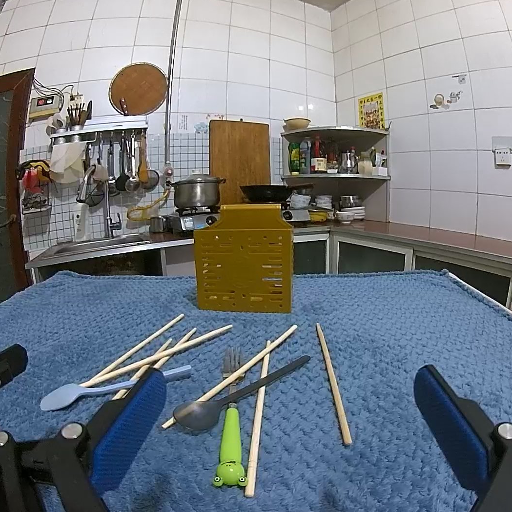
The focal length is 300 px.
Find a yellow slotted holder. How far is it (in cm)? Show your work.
Pixel: (245, 253)
Edge pixels: (194, 258), (292, 258)
Span in pixels = 292 - 194 = 98 px
Physical span ≈ 15.3 cm
Distance = focal length * physical span / span in pixels = 300 * 15.3 / 98 = 46.8 cm
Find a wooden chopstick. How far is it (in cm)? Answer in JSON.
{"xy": [264, 369], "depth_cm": 30.7}
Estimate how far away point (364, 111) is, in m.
1.955
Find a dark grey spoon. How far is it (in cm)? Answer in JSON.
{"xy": [196, 416], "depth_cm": 22.2}
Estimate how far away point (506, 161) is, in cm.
119.3
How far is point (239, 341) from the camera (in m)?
0.371
